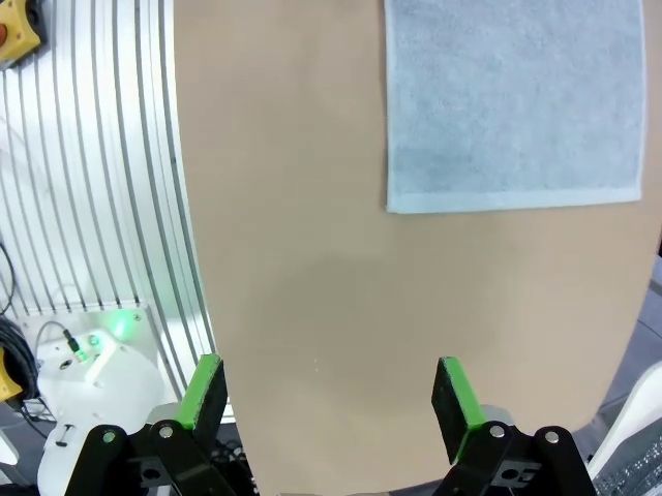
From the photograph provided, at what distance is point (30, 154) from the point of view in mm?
359

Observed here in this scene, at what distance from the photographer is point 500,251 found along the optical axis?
347 mm

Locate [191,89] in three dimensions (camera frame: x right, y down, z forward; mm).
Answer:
(-107, -127, 253)

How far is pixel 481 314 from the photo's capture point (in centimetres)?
37.3

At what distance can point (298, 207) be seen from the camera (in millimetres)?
302

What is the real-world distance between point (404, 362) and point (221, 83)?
319 millimetres

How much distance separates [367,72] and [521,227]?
0.212 m

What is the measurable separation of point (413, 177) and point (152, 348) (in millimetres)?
413

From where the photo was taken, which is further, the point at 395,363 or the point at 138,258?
the point at 138,258

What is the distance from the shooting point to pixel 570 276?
0.377 m

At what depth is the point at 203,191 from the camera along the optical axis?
0.284m

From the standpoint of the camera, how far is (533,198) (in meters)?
0.331

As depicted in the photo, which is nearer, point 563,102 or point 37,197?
point 563,102

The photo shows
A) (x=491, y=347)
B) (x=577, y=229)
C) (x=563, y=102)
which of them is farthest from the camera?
(x=491, y=347)

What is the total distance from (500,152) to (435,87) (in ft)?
0.281

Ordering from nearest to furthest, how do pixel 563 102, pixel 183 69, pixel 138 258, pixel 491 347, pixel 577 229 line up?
pixel 183 69 → pixel 563 102 → pixel 577 229 → pixel 491 347 → pixel 138 258

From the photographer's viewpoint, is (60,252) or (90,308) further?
(90,308)

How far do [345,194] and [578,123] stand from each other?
0.255m

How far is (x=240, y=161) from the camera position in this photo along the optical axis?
0.280 m

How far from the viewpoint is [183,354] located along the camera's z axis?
49.9 centimetres

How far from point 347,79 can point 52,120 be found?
37.1 centimetres

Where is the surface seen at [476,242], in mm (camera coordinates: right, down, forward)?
(137, -12, 339)

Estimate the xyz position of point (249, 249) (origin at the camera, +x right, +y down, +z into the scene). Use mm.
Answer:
(-69, -5, 309)
